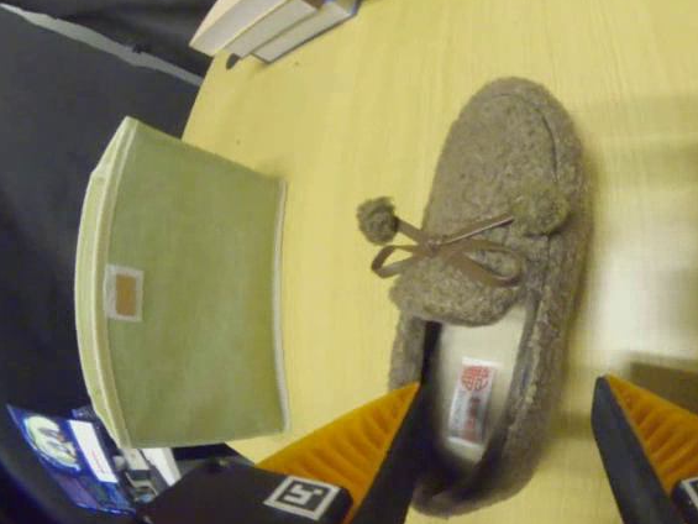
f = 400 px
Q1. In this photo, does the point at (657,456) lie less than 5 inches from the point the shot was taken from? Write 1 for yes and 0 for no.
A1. 1

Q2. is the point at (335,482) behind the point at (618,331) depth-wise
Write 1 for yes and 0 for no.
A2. 0

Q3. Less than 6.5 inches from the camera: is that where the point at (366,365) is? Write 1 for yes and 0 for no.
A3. 0

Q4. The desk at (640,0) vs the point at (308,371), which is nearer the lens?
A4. desk at (640,0)

